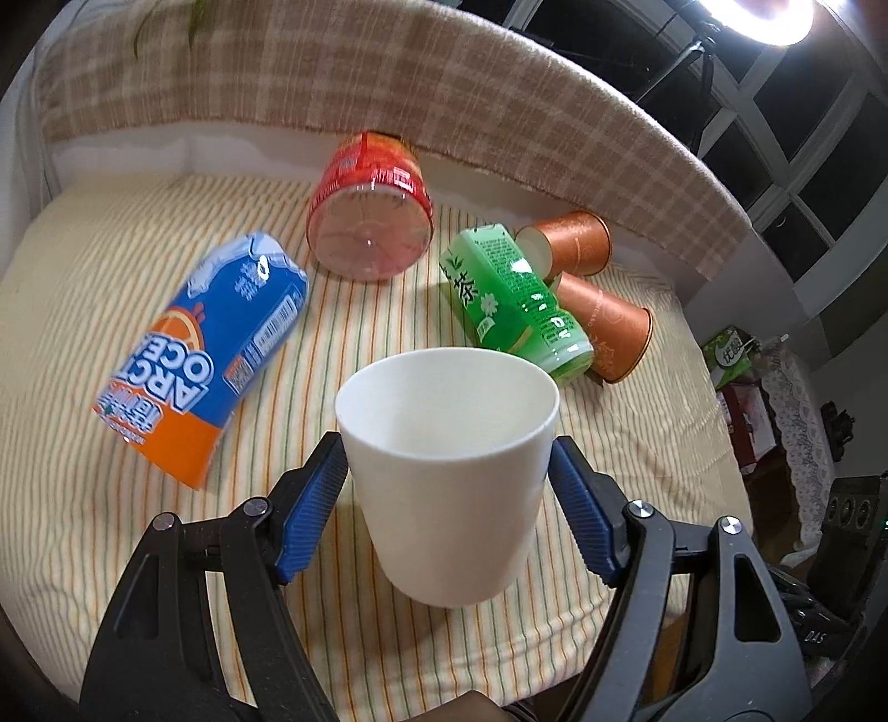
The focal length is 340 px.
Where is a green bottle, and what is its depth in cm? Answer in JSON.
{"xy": [516, 317], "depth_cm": 21.2}
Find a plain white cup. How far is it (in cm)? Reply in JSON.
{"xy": [439, 490], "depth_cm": 8.3}
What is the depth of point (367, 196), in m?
0.19
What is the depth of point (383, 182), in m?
0.18
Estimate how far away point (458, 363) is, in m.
0.14
